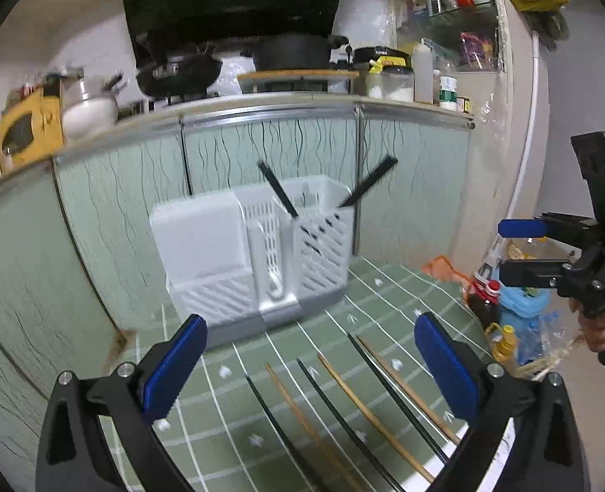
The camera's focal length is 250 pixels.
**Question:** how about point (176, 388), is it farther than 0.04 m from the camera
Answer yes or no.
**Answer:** yes

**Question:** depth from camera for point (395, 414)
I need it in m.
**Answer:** about 0.220 m

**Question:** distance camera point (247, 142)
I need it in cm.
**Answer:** about 56.9 cm

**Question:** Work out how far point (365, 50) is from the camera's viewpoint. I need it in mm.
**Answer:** about 768 mm

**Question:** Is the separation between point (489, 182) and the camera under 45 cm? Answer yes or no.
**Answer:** no

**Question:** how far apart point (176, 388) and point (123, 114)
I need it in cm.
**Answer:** about 91.9 cm

